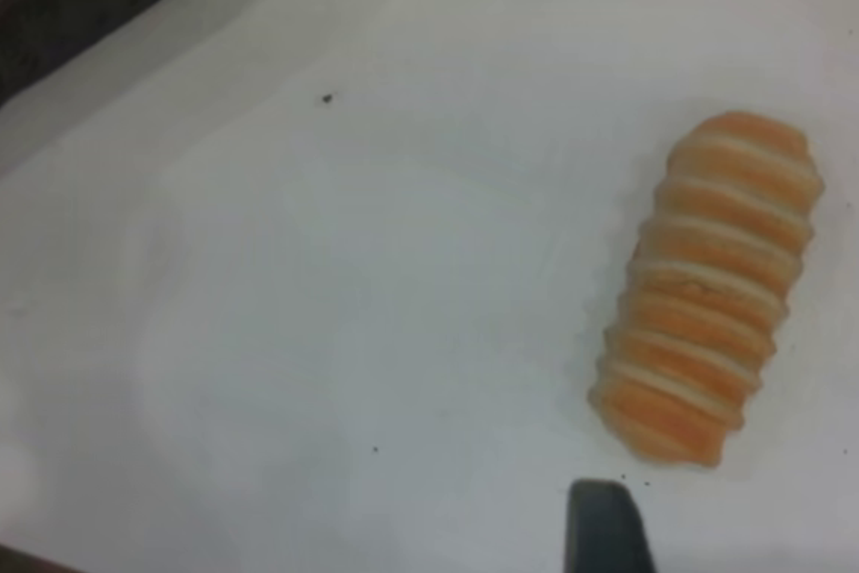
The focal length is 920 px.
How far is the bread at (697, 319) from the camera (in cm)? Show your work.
Physical span ≈ 14.7 cm
Opposite edges: (651, 458), (764, 119)
Span in the image = √((764 − 651)² + (458 − 119)²) = 357 px
Distance = focal length × physical span / span in the image = 920 × 14.7 / 357 = 37.9 cm
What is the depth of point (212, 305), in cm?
44.1
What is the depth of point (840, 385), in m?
0.380
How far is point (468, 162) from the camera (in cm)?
43.6
